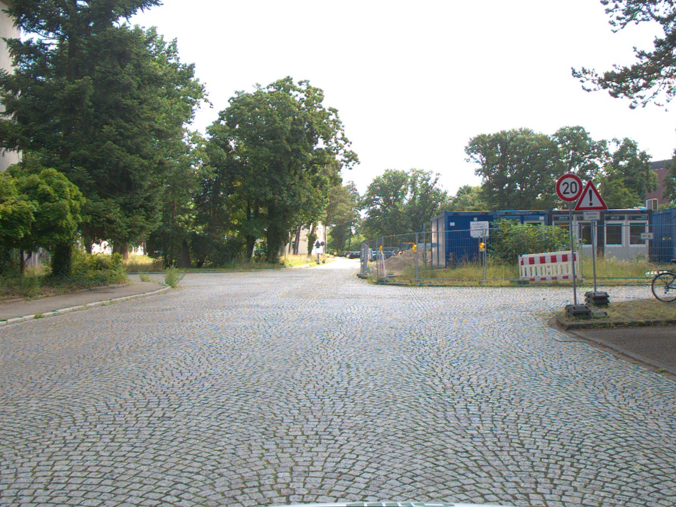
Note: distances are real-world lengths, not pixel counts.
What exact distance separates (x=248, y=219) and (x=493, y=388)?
201 ft

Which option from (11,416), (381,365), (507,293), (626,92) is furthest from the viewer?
(507,293)

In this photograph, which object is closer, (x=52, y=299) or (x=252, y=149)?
(x=52, y=299)

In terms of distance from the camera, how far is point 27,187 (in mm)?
22756

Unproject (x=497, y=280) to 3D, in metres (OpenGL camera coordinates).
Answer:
(6.35, -1.02, -26.87)

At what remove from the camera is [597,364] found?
30.7ft

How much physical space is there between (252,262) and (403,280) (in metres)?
36.9

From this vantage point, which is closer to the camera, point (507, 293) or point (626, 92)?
point (626, 92)

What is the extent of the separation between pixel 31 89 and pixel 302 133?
119 feet

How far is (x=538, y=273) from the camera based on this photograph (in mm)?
24539

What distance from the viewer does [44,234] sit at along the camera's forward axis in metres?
23.3

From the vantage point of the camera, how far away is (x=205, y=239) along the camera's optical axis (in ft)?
201

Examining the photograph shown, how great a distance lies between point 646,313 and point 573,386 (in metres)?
7.96

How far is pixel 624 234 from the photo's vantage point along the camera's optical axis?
31.7 meters

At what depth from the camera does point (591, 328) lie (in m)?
13.4

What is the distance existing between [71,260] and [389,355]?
2254 cm

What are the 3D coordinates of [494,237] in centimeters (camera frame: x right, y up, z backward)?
(734, 73, -3169)

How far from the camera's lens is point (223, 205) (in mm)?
62401

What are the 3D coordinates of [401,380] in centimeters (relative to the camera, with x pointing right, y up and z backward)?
(76, -144, -813)

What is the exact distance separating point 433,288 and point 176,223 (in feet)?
131

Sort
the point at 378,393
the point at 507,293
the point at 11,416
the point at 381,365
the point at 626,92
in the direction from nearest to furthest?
the point at 11,416, the point at 378,393, the point at 381,365, the point at 626,92, the point at 507,293

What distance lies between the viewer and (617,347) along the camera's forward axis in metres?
10.9

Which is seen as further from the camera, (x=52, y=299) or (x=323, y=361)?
(x=52, y=299)
